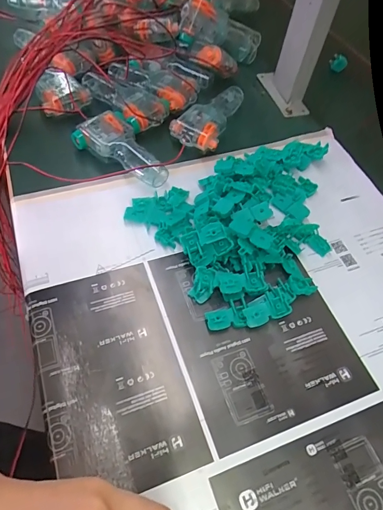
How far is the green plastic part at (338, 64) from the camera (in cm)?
60.6
